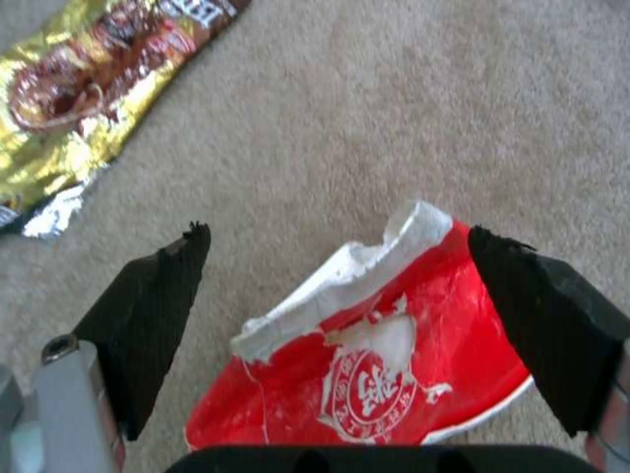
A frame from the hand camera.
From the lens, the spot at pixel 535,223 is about 179 mm away.
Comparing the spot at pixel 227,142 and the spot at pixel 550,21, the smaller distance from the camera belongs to the spot at pixel 227,142.
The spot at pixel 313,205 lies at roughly 173 mm from the camera.
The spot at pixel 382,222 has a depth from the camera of 173 mm.
